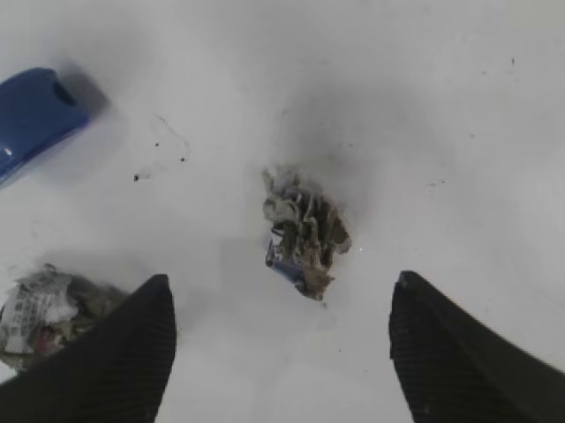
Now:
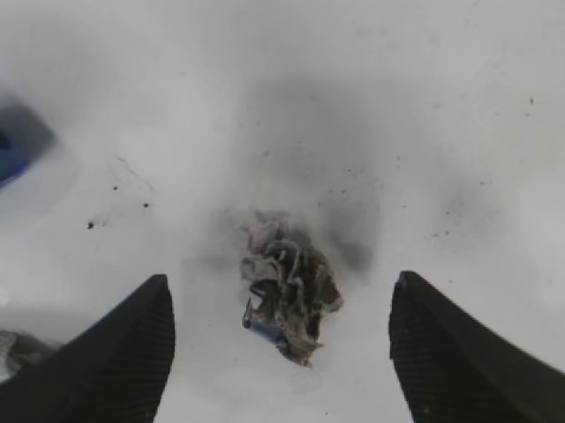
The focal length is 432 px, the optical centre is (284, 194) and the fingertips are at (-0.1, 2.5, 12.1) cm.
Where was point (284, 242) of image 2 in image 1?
[300, 188]
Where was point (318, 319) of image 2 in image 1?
[330, 252]
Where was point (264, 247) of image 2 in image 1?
[283, 191]
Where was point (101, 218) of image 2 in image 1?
[145, 172]
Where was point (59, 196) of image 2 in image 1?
[110, 152]
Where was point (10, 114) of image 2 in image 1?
[72, 78]
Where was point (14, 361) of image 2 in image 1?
[72, 298]
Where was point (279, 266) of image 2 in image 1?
[296, 207]
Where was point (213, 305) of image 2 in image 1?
[239, 247]
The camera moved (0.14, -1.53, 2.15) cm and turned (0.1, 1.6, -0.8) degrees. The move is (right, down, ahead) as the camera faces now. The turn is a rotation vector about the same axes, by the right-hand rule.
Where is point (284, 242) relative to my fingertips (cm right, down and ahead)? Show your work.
In image 1: (300, 188)
Lens distortion: small
Corrected for the turn = (300, 188) rotated by (-0.1, -1.6, 0.8) degrees = (288, 189)
Disparity in y = 189 - 242 = -53 px
Pixels from centre = 189 - 194 = -5 px
Depth = (focal length * move down - pixels from centre * move ahead) / disparity = (432 * (-1.53) - (-5) * 2.15) / (-53) = (-660.96 - (-10.75)) / (-53) = -650.21 / (-53) = 12.3 cm
Right of the camera = (x - centre x) * depth / focal length = (284 - 284) * 12.3 / 432 = 0.0 cm
Down from the camera = (y - centre y) * depth / focal length = (242 - 194) * 12.3 / 432 = 1.4 cm
Offset = (right, down, depth) - fingertips = (0.0, 1.4, 12.3) - (-0.1, 2.5, 12.1) = (0.1, -1.1, 0.2) cm
Between the fingers? maybe
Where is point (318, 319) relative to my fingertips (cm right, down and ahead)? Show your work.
In image 1: (330, 252)
Lens distortion: small
Corrected for the turn = (330, 252) rotated by (-0.1, -1.6, 0.8) degrees = (317, 253)
Disparity in y = 253 - 319 = -66 px
Pixels from centre = 253 - 194 = 59 px
Depth = (focal length * move down - pixels from centre * move ahead) / disparity = (432 * (-1.53) - 59 * 2.15) / (-66) = (-660.96 - 126.85) / (-66) = -787.81 / (-66) = 11.9 cm
Right of the camera = (x - centre x) * depth / focal length = (318 - 284) * 11.9 / 432 = 0.9 cm
Down from the camera = (y - centre y) * depth / focal length = (319 - 194) * 11.9 / 432 = 3.4 cm
Offset = (right, down, depth) - fingertips = (0.9, 3.4, 11.9) - (-0.1, 2.5, 12.1) = (1.0, 0.9, -0.2) cm
Between the fingers? yes
